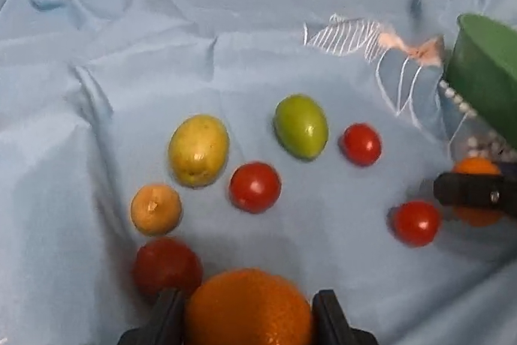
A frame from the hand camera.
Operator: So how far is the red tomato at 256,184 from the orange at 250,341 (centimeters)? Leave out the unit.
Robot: 10.9
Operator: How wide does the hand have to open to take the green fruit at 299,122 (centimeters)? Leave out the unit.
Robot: 4.1
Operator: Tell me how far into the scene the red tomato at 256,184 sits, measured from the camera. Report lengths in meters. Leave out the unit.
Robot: 0.195
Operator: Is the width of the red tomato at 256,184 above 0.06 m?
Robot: No.
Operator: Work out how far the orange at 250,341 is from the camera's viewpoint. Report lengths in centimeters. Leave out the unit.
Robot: 9.8
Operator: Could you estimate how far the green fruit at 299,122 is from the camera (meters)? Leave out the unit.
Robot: 0.224
